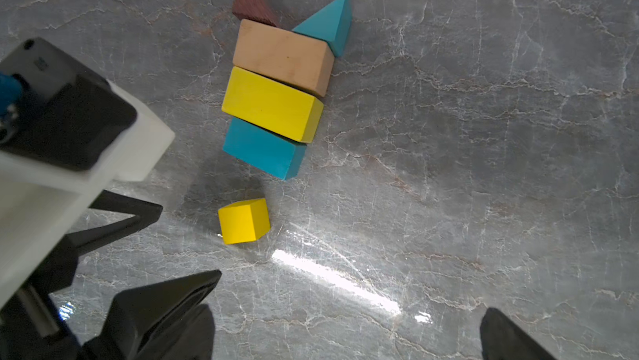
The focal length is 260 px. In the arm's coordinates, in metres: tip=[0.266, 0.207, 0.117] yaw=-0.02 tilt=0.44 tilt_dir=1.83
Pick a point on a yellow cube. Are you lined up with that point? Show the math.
Yellow cube: pixel (243, 217)
Spot straight below the gripper: (363, 237)
Offset right in the picture ≈ -0.085 m
Offset up in the picture ≈ 0.016 m
Picture right, in the arm's axes = (cos(yaw), sin(yaw)) = (cos(-0.02), sin(-0.02)) = (1.000, -0.020)
Picture up, in the arm's axes = (-sin(yaw), cos(yaw)) = (0.020, 1.000)
Move = offset right × picture right + offset up × picture up = -0.085 × (1.000, -0.020) + 0.016 × (0.020, 1.000) = (-0.085, 0.018) m
Goal = tip + move = (0.266, 0.207) + (-0.085, 0.018) = (0.181, 0.225) m
Length of the move = √((-0.085)² + 0.018²) = 0.087 m
Lined up (within 0.02 m)? 0.087 ≥ 0.02, so no
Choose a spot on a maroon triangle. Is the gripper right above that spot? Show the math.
Maroon triangle: pixel (251, 8)
Spot straight below the gripper: (363, 237)
Offset right in the picture ≈ -0.074 m
Offset up in the picture ≈ 0.149 m
Picture right, in the arm's axes = (cos(yaw), sin(yaw)) = (cos(-0.02), sin(-0.02)) = (1.000, -0.020)
Picture up, in the arm's axes = (-sin(yaw), cos(yaw)) = (0.020, 1.000)
Move = offset right × picture right + offset up × picture up = -0.074 × (1.000, -0.020) + 0.149 × (0.020, 1.000) = (-0.071, 0.150) m
Goal = tip + move = (0.266, 0.207) + (-0.071, 0.150) = (0.195, 0.357) m
Length of the move = √((-0.071)² + 0.150²) = 0.166 m
Lined up (within 0.02 m)? 0.166 ≥ 0.02, so no
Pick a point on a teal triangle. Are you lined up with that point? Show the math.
Teal triangle: pixel (327, 26)
Spot straight below the gripper: (363, 237)
Offset right in the picture ≈ -0.023 m
Offset up in the picture ≈ 0.135 m
Picture right, in the arm's axes = (cos(yaw), sin(yaw)) = (cos(-0.02), sin(-0.02)) = (1.000, -0.020)
Picture up, in the arm's axes = (-sin(yaw), cos(yaw)) = (0.020, 1.000)
Move = offset right × picture right + offset up × picture up = -0.023 × (1.000, -0.020) + 0.135 × (0.020, 1.000) = (-0.020, 0.135) m
Goal = tip + move = (0.266, 0.207) + (-0.020, 0.135) = (0.246, 0.342) m
Length of the move = √((-0.020)² + 0.135²) = 0.136 m
Lined up (within 0.02 m)? 0.136 ≥ 0.02, so no
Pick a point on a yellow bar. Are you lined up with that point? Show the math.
Yellow bar: pixel (269, 104)
Spot straight below the gripper: (363, 237)
Offset right in the picture ≈ -0.062 m
Offset up in the picture ≈ 0.090 m
Picture right, in the arm's axes = (cos(yaw), sin(yaw)) = (cos(-0.02), sin(-0.02)) = (1.000, -0.020)
Picture up, in the arm's axes = (-sin(yaw), cos(yaw)) = (0.020, 1.000)
Move = offset right × picture right + offset up × picture up = -0.062 × (1.000, -0.020) + 0.090 × (0.020, 1.000) = (-0.060, 0.091) m
Goal = tip + move = (0.266, 0.207) + (-0.060, 0.091) = (0.206, 0.298) m
Length of the move = √((-0.060)² + 0.091²) = 0.109 m
Lined up (within 0.02 m)? 0.109 ≥ 0.02, so no
